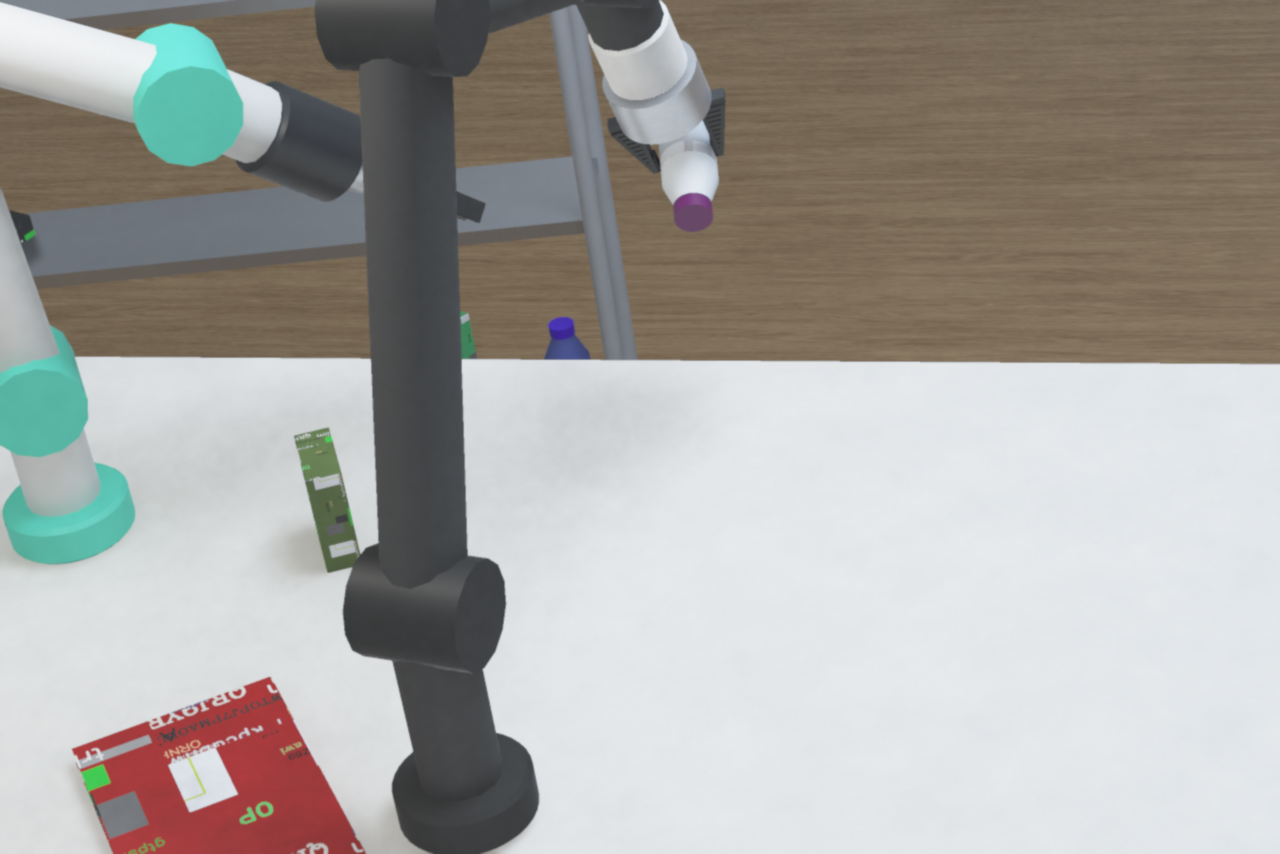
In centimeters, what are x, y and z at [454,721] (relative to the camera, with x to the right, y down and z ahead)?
(-12.2, 19.3, 171.5)

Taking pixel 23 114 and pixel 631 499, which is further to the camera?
pixel 23 114

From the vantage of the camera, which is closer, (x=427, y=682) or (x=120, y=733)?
(x=427, y=682)

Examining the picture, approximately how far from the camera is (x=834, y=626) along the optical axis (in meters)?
1.91

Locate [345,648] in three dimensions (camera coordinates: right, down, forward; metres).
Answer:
(-0.222, 0.167, 1.967)

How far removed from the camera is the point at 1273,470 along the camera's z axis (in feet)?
6.57

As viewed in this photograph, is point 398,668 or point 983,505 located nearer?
point 398,668

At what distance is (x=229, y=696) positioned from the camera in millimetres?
1913

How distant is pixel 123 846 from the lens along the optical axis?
178.9 centimetres

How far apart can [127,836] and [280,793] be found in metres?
0.11

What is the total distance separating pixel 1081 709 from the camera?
1.80 metres

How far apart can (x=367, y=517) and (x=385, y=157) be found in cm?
57.9

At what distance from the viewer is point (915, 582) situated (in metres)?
1.94

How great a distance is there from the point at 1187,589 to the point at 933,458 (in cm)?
26.1

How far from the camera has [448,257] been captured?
5.295ft

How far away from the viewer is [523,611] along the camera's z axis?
1977 millimetres

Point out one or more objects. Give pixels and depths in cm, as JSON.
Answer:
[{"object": "box", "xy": [328, 499], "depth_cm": 201.6}]

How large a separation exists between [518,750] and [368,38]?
0.51 metres
